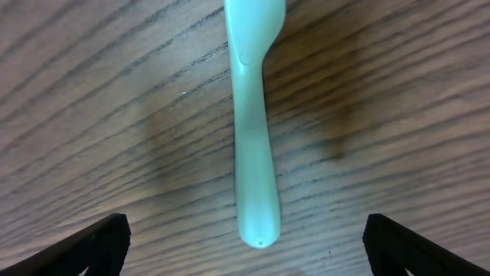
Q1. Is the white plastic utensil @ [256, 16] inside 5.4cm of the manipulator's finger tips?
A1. No

